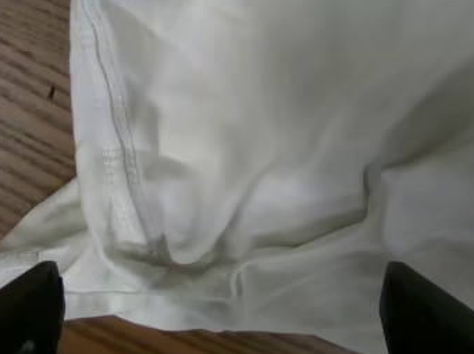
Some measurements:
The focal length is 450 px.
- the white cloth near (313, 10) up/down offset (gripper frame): up: 42 millimetres
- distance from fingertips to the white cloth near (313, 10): 89 millimetres
